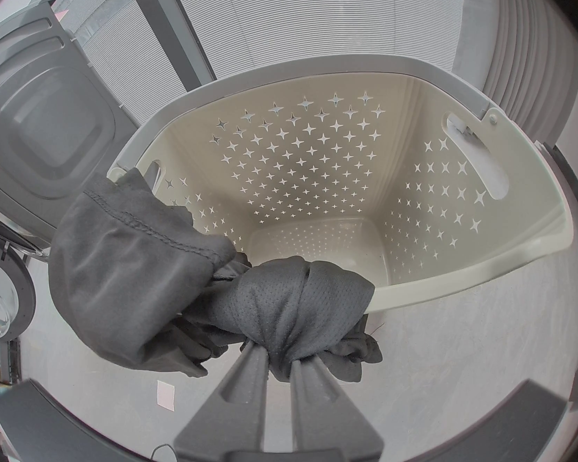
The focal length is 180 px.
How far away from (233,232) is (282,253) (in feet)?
0.43

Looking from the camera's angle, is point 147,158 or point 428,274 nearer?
point 147,158

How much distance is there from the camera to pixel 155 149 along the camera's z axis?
18.8 centimetres

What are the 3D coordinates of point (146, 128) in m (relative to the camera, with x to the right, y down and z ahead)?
(-0.178, -0.134, 0.171)

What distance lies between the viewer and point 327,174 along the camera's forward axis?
315 millimetres

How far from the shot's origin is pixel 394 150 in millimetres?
251

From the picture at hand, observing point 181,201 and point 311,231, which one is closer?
point 181,201

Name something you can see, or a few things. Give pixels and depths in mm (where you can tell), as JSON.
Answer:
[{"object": "garment", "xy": [149, 271]}, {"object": "basket", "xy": [330, 153], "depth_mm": 275}]

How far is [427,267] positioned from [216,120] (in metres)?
0.37

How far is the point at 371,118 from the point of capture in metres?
0.22

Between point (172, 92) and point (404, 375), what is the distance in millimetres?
1199

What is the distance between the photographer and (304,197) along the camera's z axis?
14.76 inches

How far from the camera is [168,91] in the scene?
566mm

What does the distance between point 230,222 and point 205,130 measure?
0.19 m

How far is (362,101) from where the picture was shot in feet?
0.65

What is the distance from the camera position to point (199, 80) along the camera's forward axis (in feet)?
1.58

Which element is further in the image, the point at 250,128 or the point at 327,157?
the point at 327,157

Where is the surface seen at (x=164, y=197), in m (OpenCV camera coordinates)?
(-0.169, -0.048, 0.212)
